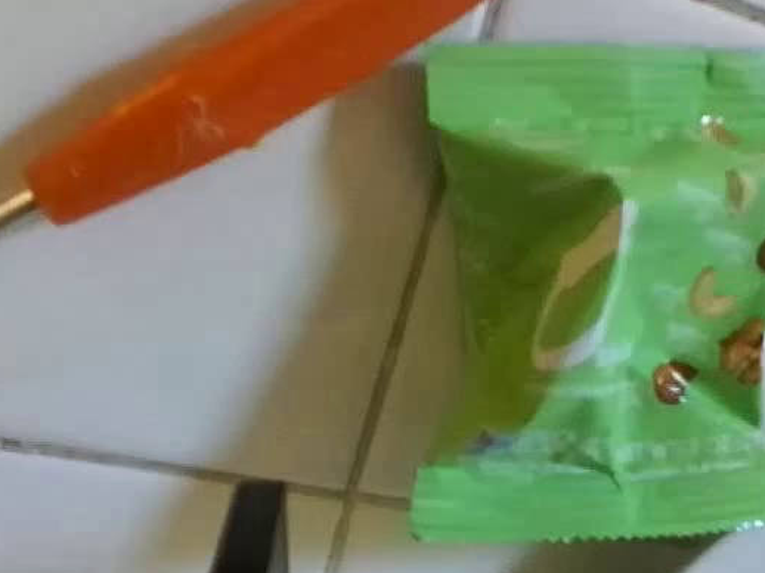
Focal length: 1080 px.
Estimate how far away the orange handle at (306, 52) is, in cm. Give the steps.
Real span: about 1.6 cm
Endpoints: (280, 7), (332, 95)
Span in the image = sqrt((332 - 280)^2 + (95 - 7)^2) = 102 px
Distance from the camera = focal length * real span / span in the image = 1080 * 1.6 / 102 = 16.9 cm
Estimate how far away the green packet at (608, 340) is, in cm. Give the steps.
Real span: about 9.0 cm
Endpoints: (604, 537), (616, 45)
Span in the image = sqrt((616 - 604)^2 + (537 - 45)^2) = 492 px
Distance from the camera = focal length * real span / span in the image = 1080 * 9.0 / 492 = 19.8 cm
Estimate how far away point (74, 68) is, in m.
0.178
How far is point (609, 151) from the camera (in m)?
0.186
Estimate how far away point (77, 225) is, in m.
0.185
